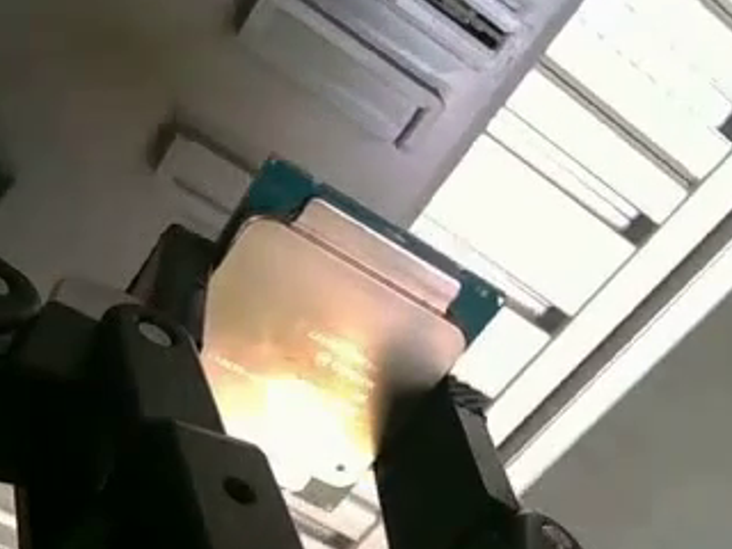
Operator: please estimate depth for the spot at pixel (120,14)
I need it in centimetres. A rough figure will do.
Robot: Close to 25 centimetres.
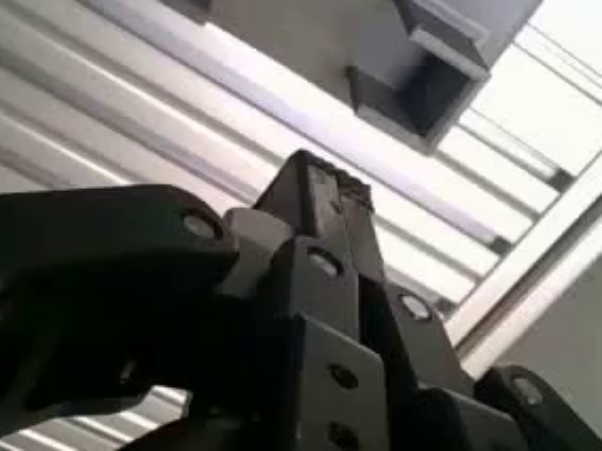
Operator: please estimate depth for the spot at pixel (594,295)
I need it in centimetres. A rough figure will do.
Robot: Close to 142 centimetres.
